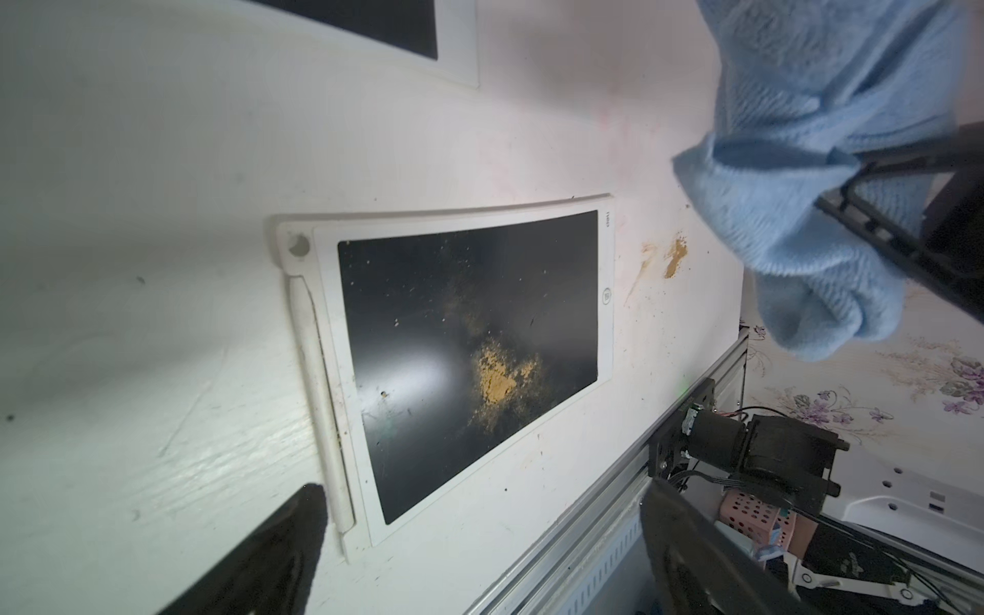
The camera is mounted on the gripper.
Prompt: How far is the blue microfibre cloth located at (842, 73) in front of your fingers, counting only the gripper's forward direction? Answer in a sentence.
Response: The axial distance from the jaws to the blue microfibre cloth located at (842, 73) is 6.0 cm.

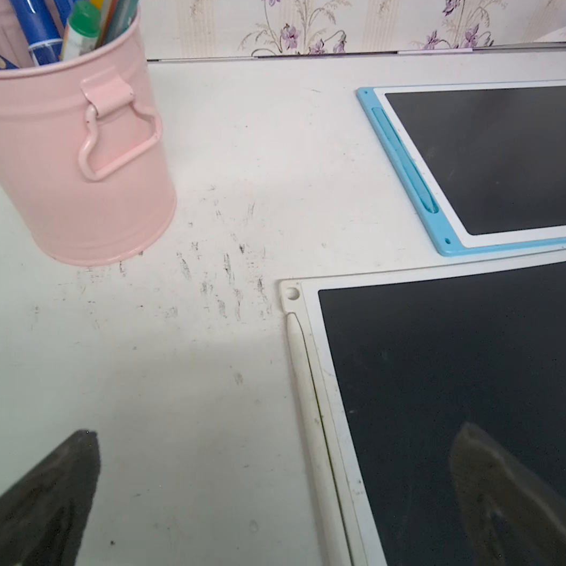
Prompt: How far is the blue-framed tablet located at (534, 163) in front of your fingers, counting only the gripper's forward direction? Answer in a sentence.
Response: The axial distance from the jaws to the blue-framed tablet located at (534, 163) is 22.9 cm.

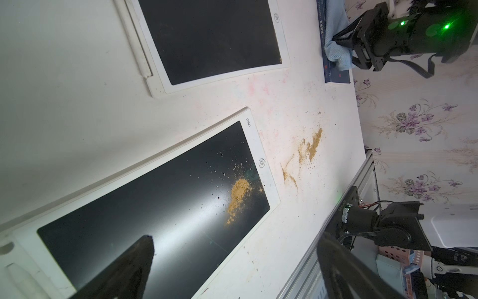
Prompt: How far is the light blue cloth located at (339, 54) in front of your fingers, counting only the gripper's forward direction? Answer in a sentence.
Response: The axial distance from the jaws to the light blue cloth located at (339, 54) is 36.3 cm.

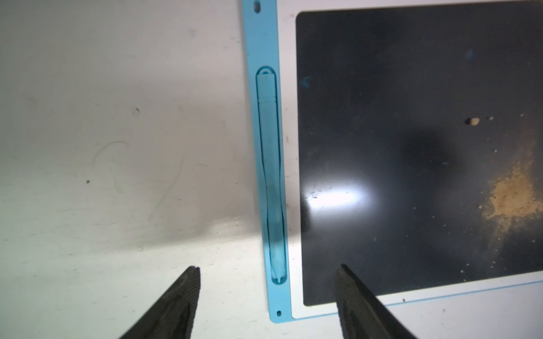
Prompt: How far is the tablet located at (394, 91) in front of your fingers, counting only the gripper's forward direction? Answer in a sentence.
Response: The axial distance from the jaws to the tablet located at (394, 91) is 4.9 cm.

